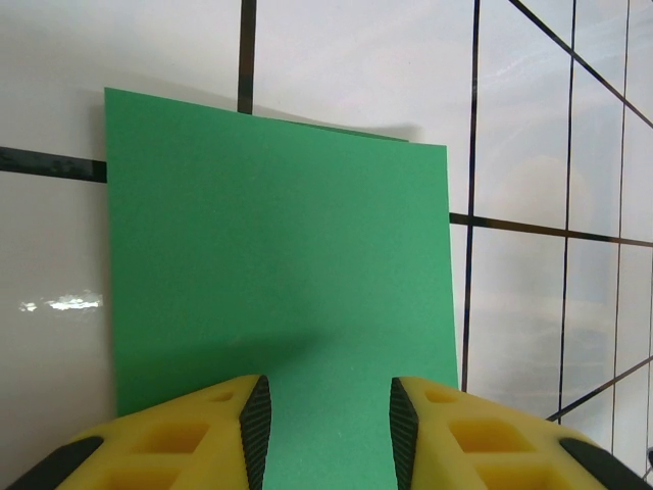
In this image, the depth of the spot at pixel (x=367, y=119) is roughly 12.1 centimetres.
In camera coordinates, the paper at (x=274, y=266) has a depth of 9.7 centimetres.
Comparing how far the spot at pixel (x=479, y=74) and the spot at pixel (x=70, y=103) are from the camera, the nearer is the spot at pixel (x=70, y=103).
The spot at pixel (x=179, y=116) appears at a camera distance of 8.3 centimetres.
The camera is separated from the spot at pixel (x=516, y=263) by 18.5 centimetres.
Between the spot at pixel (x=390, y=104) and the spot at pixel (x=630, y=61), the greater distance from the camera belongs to the spot at pixel (x=630, y=61).
